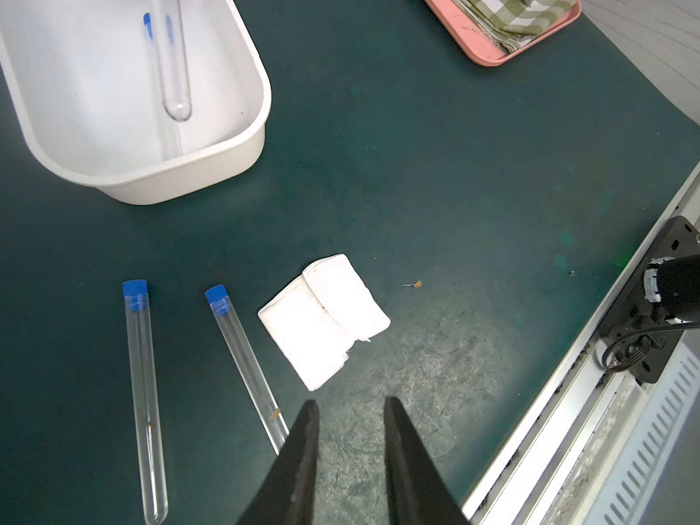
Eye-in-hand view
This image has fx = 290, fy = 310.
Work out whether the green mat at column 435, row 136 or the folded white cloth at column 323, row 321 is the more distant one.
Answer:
The green mat.
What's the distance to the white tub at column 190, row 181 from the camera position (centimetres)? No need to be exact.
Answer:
~24 centimetres.
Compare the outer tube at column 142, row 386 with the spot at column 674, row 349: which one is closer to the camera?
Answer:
The outer tube at column 142, row 386.
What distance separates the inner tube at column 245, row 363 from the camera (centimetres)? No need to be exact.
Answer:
~24 centimetres.
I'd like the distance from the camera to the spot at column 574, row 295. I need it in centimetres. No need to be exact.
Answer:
~31 centimetres.
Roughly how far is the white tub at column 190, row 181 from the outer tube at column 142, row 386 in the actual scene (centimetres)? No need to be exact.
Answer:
~15 centimetres.
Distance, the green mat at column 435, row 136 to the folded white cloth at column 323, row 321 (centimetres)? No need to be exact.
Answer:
~22 centimetres.
